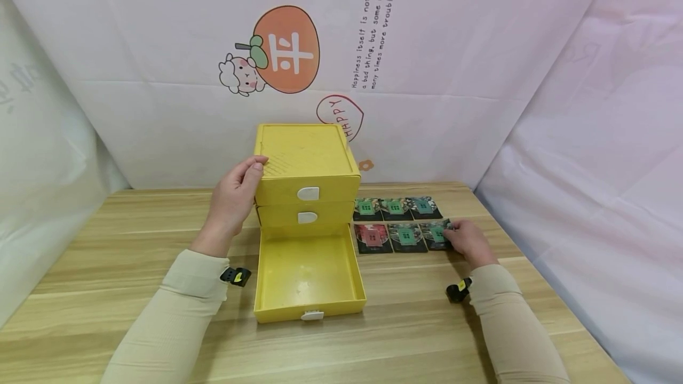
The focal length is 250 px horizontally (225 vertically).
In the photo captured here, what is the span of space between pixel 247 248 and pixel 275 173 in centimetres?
23.3

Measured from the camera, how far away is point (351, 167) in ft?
1.476

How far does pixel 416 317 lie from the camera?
1.524ft

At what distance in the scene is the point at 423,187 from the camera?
0.766 metres

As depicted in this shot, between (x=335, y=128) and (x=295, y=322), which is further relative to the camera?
(x=335, y=128)

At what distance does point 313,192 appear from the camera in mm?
437

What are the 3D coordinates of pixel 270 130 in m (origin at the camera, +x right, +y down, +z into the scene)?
(-0.137, -0.144, 0.537)

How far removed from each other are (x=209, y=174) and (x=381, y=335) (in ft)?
1.841

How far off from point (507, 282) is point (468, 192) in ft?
1.298

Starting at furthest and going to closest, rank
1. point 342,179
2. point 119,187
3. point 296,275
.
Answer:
point 119,187 > point 296,275 > point 342,179

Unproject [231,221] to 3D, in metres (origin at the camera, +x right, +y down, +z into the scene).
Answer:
(-0.149, 0.049, 0.364)

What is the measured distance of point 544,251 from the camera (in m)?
0.592

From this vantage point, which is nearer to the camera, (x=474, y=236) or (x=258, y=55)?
(x=258, y=55)

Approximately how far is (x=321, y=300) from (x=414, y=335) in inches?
6.92

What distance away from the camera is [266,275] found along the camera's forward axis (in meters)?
0.499

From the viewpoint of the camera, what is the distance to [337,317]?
45.4cm

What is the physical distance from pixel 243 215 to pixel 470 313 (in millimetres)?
460

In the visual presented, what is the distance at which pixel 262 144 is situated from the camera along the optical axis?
19.47 inches

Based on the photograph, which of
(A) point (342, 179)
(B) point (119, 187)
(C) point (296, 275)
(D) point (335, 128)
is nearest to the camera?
(A) point (342, 179)

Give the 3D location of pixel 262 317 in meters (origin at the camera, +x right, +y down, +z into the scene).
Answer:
(-0.119, 0.229, 0.414)

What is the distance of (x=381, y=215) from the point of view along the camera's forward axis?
2.194 ft

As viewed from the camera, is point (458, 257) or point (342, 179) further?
point (458, 257)

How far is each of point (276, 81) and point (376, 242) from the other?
17.62 inches
